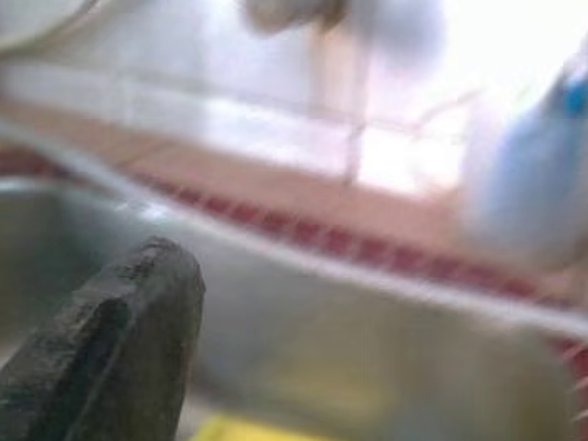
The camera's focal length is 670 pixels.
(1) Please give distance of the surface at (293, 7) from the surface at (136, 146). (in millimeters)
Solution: Roughly 171 millimeters.
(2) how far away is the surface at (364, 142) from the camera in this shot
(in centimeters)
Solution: That's 41 centimeters.
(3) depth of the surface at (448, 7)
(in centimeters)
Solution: 36 centimeters.
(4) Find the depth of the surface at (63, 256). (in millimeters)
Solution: Looks like 434 millimeters.
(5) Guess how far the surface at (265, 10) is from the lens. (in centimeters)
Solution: About 33 centimeters.
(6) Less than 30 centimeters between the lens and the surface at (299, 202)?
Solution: No
